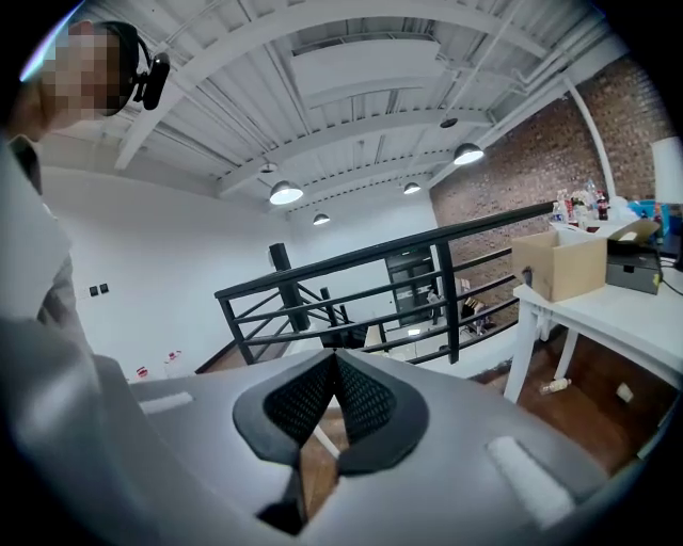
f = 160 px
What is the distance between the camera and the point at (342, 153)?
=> I'd say 10.1ft.
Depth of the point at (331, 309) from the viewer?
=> The camera is 11.8ft from the point at (331, 309).
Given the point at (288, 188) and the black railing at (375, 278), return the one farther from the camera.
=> The farther one is the black railing at (375, 278).
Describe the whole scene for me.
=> This is a wide, round view of an indoor upper level with a black railing, white beams overhead and hanging lamps. On the right, a white table holds an open cardboard box and other items in front of a brick wall. A dark two-part gripper is in the foreground, and a person with a blurred face is at the upper left.
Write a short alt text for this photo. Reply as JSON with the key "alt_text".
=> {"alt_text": "Fisheye view past a dark gripper toward an indoor space with hanging lamps and a brick wall"}
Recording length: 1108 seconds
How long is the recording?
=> The recording is 1108 seconds long.
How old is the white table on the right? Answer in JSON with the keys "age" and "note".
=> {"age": null, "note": "The table's age can't be told from the photo."}
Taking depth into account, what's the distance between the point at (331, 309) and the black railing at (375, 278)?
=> It's about 9.4ft.
